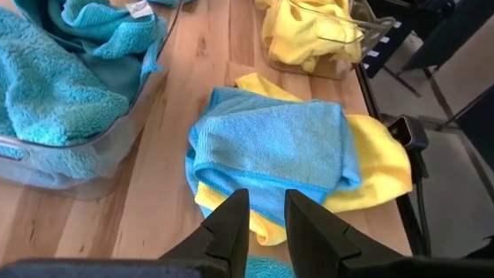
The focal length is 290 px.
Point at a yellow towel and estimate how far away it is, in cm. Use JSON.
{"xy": [301, 33], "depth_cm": 38.0}
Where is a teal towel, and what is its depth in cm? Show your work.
Position in the image: (272, 146)
Endpoints: (189, 147), (359, 171)
Apparent size = sqrt((359 - 189)^2 + (171 - 147)^2) = 172 px
True size ≈ 18.2 cm
Distance = focal length * true size / apparent size = 290 * 18.2 / 172 = 30.7 cm
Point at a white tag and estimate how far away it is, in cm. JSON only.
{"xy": [140, 10], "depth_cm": 26.2}
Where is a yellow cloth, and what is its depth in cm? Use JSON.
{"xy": [381, 153], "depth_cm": 33.6}
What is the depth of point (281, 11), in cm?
37.8
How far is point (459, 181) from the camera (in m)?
1.676
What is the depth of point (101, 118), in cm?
21.8
